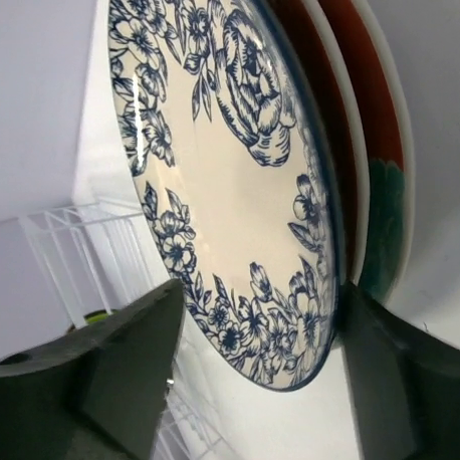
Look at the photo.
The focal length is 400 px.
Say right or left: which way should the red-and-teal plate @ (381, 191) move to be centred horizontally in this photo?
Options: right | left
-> left
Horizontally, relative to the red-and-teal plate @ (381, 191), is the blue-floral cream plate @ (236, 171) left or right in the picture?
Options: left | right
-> left
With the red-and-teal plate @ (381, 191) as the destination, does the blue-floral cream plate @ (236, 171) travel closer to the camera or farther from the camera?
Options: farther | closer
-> closer
